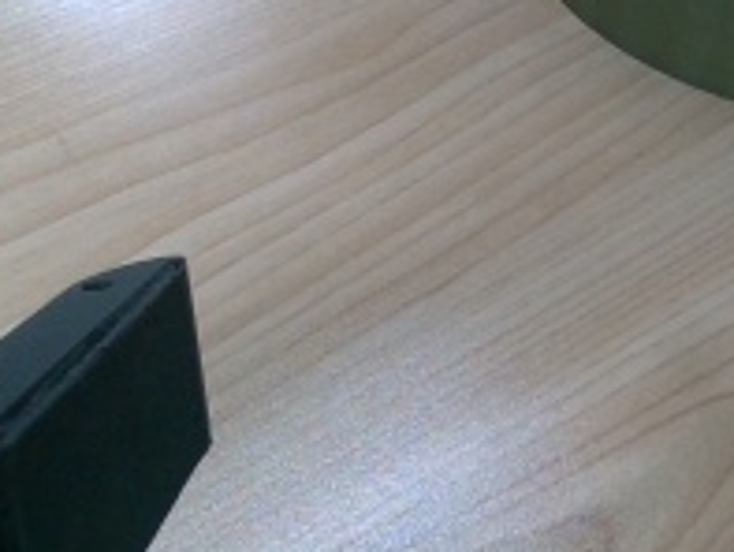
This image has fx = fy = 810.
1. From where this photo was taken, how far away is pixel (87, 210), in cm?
Approximately 18.1 centimetres.
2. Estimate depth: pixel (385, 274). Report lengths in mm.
Looks like 165 millimetres.
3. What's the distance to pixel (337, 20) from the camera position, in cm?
Depth: 21.5 centimetres.
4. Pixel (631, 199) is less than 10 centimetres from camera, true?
no
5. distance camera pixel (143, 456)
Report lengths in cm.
Close to 8.7 centimetres.
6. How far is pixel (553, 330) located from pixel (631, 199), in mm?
Roughly 39 millimetres.
